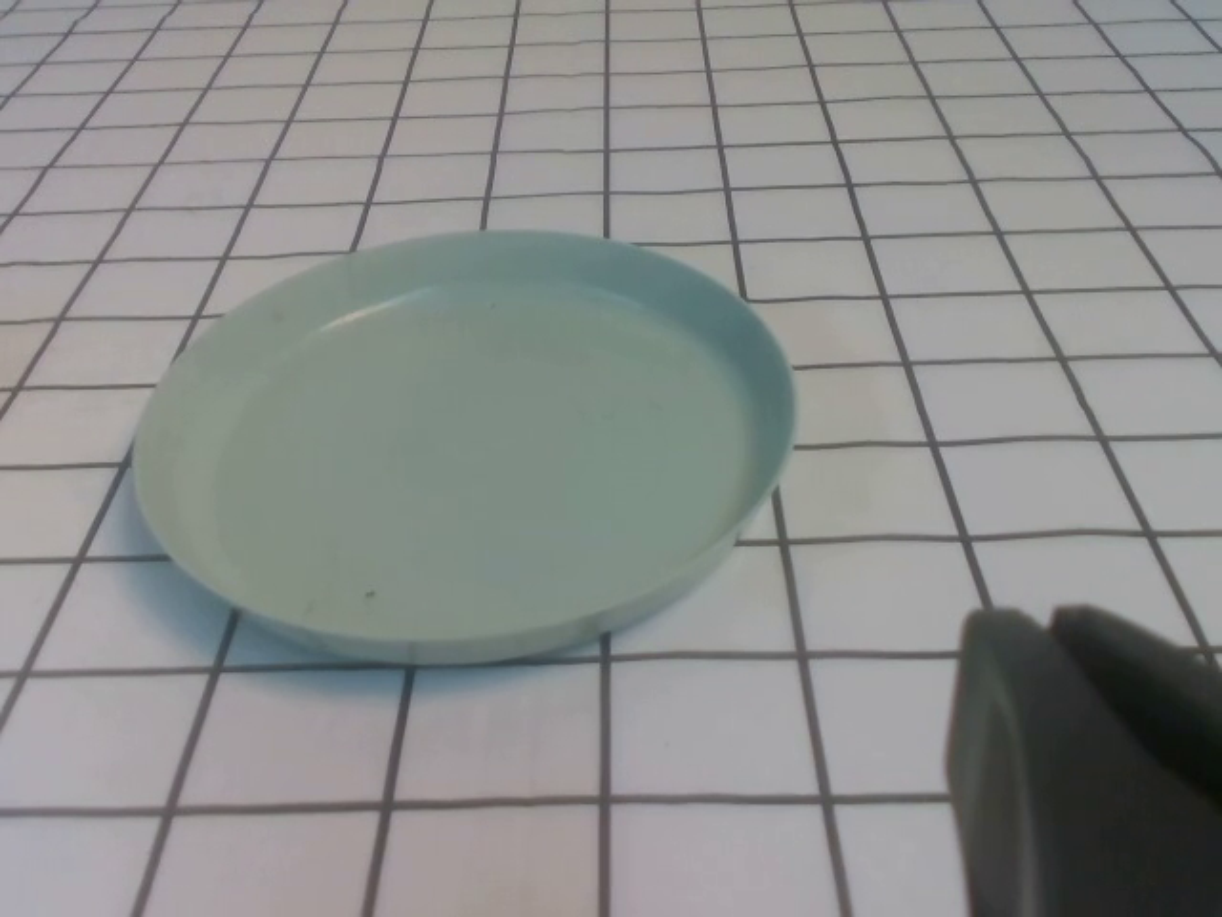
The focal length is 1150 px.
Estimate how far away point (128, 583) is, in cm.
32.3
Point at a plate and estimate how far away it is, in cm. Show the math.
Position in the image: (478, 447)
Opposite edges: (136, 448), (789, 448)
Size in pixels = 789 - 136 = 653 px
Real size ~ 18.6 cm
Distance = focal length * real size / size in pixels = 1150 * 18.6 / 653 = 32.8 cm
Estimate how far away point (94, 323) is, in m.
0.431
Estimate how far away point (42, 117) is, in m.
0.597
